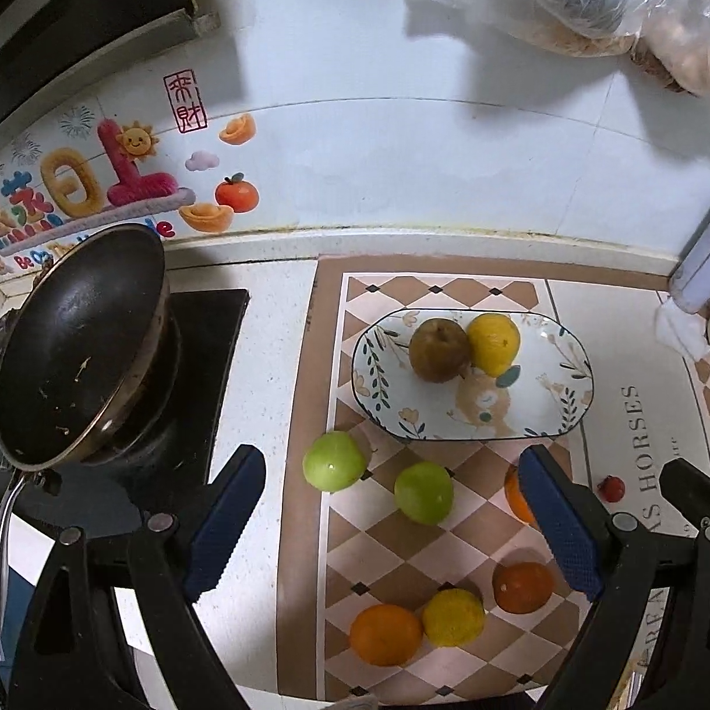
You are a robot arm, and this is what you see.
Quick one: is the yellow lemon under 10 centimeters wide? Yes or no?
Yes.
How far does the camera sit from the yellow citrus?
23.5 centimeters.
Looking at this photo, what's the depth of the yellow lemon?
35.8 centimeters.
